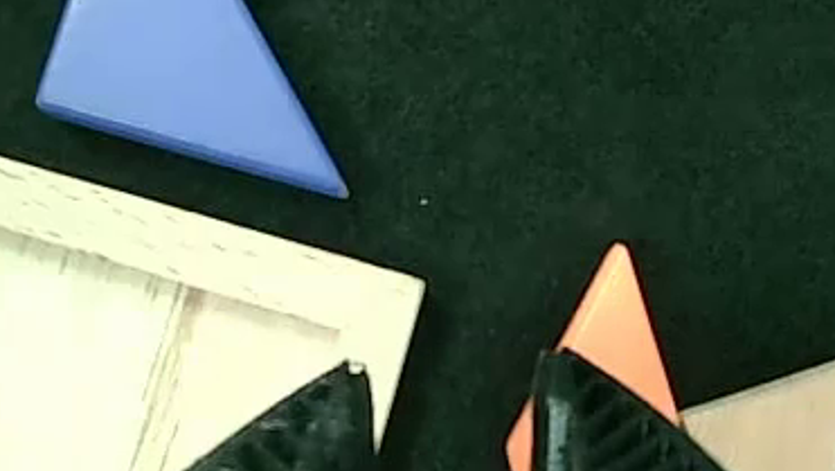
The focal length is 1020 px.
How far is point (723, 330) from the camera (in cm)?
15.6
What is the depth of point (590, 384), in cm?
12.5
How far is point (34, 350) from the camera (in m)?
0.153
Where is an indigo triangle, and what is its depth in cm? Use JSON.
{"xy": [178, 30], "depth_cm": 15.2}
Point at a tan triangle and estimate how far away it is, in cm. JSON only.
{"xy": [795, 436], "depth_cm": 14.7}
